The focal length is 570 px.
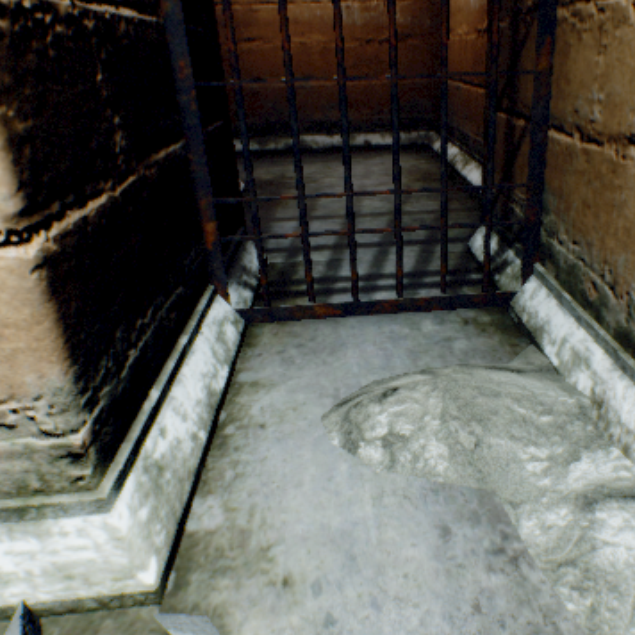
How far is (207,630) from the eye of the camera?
904mm

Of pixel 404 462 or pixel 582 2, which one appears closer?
pixel 404 462

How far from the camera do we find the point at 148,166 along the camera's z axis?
1.41 m

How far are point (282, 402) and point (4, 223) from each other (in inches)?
33.4

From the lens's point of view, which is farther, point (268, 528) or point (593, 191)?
point (593, 191)

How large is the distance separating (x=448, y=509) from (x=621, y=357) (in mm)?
549

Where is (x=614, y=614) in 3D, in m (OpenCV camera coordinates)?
(0.47, 0.47, 0.84)

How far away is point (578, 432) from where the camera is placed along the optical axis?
1.23 m

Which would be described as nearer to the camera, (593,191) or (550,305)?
(593,191)

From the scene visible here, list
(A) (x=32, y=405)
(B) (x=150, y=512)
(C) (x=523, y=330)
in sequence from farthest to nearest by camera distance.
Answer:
(C) (x=523, y=330) → (B) (x=150, y=512) → (A) (x=32, y=405)

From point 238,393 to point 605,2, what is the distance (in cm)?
134

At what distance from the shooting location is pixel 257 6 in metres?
5.15

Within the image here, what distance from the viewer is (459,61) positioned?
4207 millimetres

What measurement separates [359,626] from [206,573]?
0.30 meters

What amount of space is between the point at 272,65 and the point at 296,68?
0.74ft

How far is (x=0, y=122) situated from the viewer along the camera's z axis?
32.7 inches

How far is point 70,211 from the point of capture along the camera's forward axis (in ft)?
3.31

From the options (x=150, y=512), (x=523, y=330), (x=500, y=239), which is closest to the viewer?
(x=150, y=512)

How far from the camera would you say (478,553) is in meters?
1.00

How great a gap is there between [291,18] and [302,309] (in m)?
4.18

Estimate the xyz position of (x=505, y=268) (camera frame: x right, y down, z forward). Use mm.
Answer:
(711, -184, 2052)

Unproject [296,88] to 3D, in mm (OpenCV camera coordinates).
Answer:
(-153, -2143, 5409)

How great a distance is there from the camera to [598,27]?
1.29 meters
